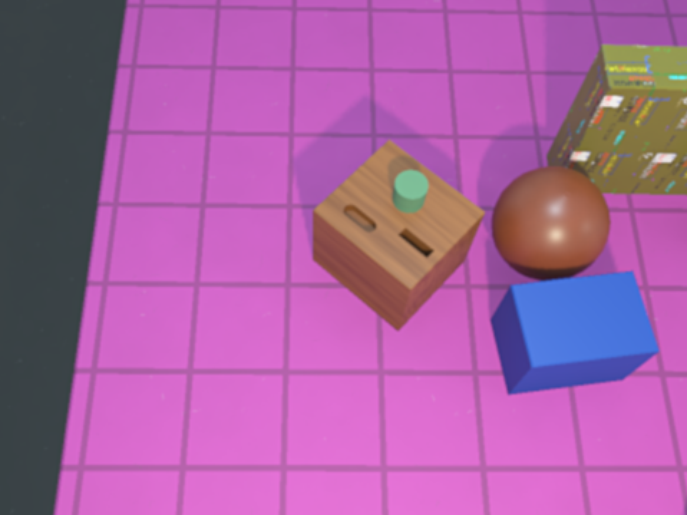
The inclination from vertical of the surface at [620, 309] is 90 degrees.
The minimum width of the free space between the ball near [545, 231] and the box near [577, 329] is 0.009 metres.
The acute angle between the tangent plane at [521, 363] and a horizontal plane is 90 degrees.
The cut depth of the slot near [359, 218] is 0.007 metres.
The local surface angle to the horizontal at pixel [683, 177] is 90 degrees.
